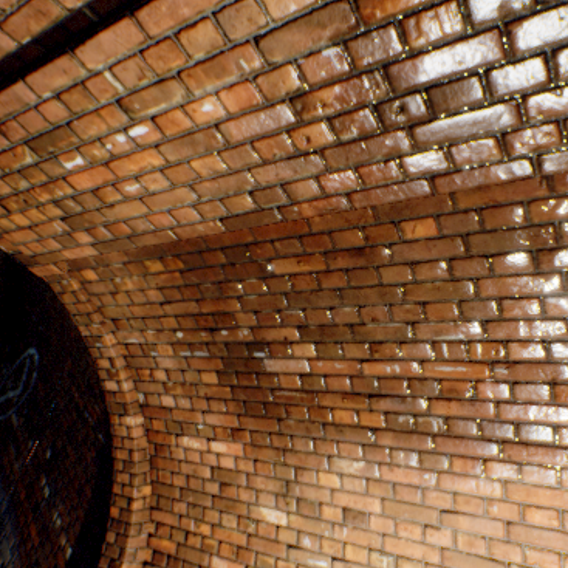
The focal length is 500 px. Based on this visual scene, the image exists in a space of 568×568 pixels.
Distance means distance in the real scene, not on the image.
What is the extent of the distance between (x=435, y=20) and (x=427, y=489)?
193cm

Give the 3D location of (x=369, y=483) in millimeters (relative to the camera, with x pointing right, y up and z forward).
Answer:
(442, -1035, 2423)

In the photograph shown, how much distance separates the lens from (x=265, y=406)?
281cm

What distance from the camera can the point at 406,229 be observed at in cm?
186

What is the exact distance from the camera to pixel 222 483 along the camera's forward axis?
3.11 m

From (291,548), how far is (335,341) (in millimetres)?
1306

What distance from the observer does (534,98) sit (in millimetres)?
1223

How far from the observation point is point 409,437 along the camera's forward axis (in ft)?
7.38

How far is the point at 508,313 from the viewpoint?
5.89 ft

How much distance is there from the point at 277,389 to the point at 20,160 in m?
1.59

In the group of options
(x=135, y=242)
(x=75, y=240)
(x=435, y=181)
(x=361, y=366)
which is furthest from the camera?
(x=75, y=240)

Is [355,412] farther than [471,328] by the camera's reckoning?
Yes

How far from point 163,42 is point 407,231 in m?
0.99

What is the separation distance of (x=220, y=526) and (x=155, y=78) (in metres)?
2.60

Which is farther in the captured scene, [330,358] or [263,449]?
[263,449]

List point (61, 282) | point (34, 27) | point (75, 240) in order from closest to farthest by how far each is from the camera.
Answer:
1. point (34, 27)
2. point (75, 240)
3. point (61, 282)

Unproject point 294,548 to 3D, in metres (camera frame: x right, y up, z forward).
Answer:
(0.07, -1.52, 2.70)

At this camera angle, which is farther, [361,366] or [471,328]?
[361,366]

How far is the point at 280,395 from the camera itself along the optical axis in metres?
2.71

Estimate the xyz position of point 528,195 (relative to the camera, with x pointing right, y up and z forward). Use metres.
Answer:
(0.79, 0.28, 1.54)

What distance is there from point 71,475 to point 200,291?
9.97ft

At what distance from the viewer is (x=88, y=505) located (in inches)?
169

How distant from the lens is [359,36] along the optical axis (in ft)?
4.25
